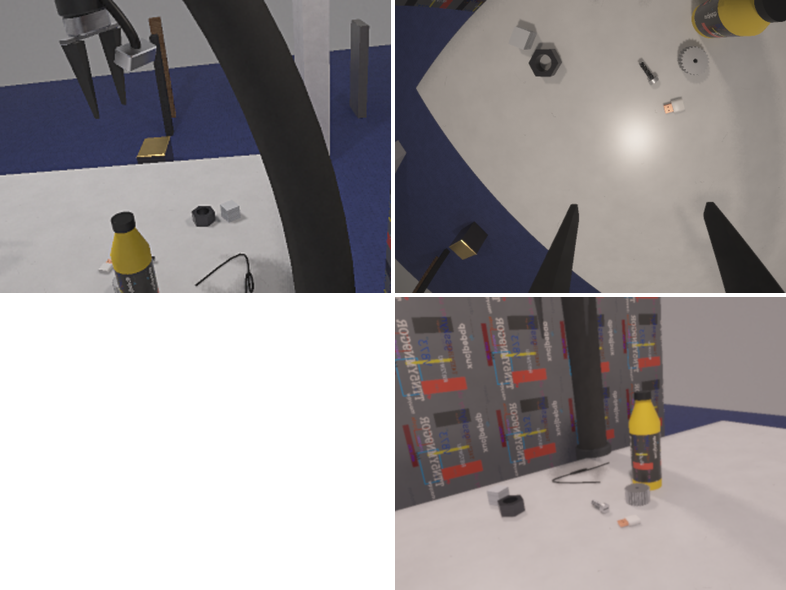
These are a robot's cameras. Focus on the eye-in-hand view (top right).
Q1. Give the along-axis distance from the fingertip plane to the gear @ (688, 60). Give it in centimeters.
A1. 23.3 cm

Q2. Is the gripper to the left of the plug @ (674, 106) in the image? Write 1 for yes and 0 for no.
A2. 1

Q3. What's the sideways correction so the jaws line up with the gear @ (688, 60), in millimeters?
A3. right: 82 mm

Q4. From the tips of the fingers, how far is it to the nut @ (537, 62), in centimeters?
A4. 28.3 cm

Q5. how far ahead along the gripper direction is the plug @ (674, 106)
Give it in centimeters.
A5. 24.7 cm

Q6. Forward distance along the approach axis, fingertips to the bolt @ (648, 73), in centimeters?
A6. 24.7 cm

